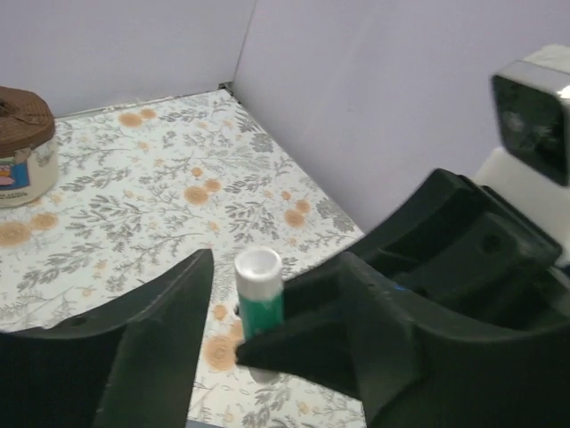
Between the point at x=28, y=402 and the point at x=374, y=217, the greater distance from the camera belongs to the point at x=374, y=217.
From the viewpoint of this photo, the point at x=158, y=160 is 61 cm away.
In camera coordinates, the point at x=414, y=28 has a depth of 53 cm.
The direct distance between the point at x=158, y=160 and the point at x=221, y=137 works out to 15 cm.
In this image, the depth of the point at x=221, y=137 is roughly 71 cm.
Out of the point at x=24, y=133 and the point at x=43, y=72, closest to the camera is the point at x=24, y=133.
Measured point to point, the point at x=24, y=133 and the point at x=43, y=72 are 19 cm apart.
